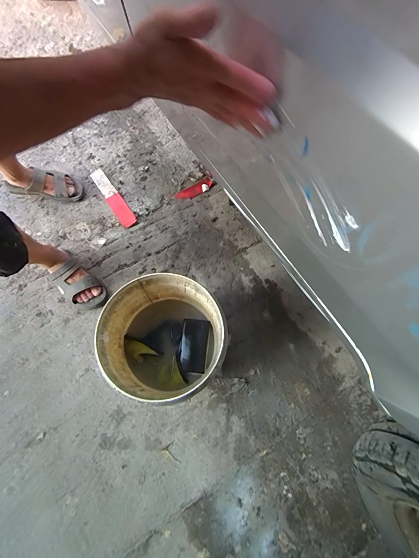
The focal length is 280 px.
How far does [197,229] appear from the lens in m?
0.975

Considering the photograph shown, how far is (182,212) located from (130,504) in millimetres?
840

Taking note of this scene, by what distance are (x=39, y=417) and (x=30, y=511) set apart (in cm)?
19.7

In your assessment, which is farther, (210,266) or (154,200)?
(154,200)

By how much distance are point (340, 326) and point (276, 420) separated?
1.363 feet

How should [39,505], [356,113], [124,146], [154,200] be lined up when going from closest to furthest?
[356,113], [39,505], [154,200], [124,146]

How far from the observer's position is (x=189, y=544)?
63.3 cm

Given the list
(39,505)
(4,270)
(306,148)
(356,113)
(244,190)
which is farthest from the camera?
(39,505)

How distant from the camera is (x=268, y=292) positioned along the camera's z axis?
2.835ft

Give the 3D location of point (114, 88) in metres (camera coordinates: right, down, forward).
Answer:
(-0.100, -0.201, 0.296)

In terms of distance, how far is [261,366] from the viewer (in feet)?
2.558

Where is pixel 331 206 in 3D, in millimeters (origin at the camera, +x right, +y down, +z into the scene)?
(125, -74, 290)

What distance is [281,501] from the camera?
66.8 cm

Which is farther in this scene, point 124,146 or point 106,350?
point 124,146

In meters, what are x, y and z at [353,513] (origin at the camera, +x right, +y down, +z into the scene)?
(0.340, 0.555, 0.665)

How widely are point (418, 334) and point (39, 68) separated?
441 millimetres

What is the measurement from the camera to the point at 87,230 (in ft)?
3.140

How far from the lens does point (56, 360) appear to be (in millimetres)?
785

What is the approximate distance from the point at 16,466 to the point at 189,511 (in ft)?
1.424

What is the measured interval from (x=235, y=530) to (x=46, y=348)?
2.182 ft

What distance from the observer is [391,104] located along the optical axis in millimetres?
189

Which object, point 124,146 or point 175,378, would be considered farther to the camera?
point 124,146

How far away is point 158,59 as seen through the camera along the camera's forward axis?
0.277 m
